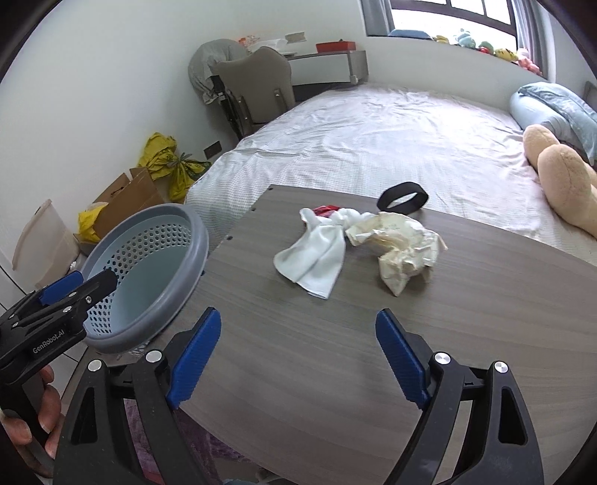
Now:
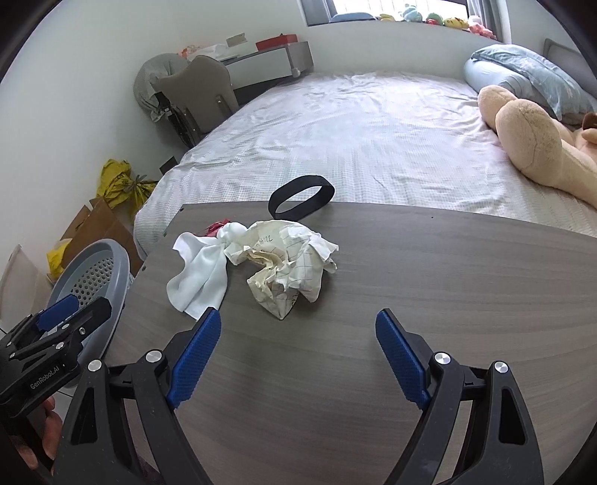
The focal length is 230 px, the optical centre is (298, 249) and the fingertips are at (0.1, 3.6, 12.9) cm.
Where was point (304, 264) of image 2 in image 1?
[436, 249]
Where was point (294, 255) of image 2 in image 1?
[416, 243]
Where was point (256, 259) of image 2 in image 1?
[382, 242]
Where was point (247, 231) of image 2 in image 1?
[367, 218]
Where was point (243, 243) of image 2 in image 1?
[365, 227]
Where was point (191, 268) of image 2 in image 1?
[308, 242]
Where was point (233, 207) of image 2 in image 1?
[333, 196]
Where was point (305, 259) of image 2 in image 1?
[437, 246]
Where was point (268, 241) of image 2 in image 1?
[395, 229]
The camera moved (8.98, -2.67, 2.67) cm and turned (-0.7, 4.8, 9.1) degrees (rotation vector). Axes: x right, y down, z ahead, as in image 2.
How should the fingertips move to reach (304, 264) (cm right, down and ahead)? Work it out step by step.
In image 1: (436, 249)
Lens distortion: too large to triangulate
Depth ~ 15.2 cm
Right of the camera = (x - centre x) * depth / focal length = (304 - 298) * 15.2 / 230 = 0.4 cm
Down from the camera = (y - centre y) * depth / focal length = (264 - 249) * 15.2 / 230 = 1.0 cm
From the fingertips = (right, down, depth) - fingertips = (0.4, 1.0, 15.2) - (0.1, 3.6, 12.9) = (0.3, -2.6, 2.3) cm
Would the fingertips close on that exact spot? no
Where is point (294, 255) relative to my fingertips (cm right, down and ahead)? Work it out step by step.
In image 1: (416, 243)
Lens distortion: too large to triangulate
Depth ~ 16.3 cm
Right of the camera = (x - centre x) * depth / focal length = (294 - 298) * 16.3 / 230 = -0.3 cm
Down from the camera = (y - centre y) * depth / focal length = (255 - 249) * 16.3 / 230 = 0.4 cm
From the fingertips = (right, down, depth) - fingertips = (-0.3, 0.4, 16.3) - (0.1, 3.6, 12.9) = (-0.4, -3.2, 3.4) cm
Would the fingertips close on that exact spot? no
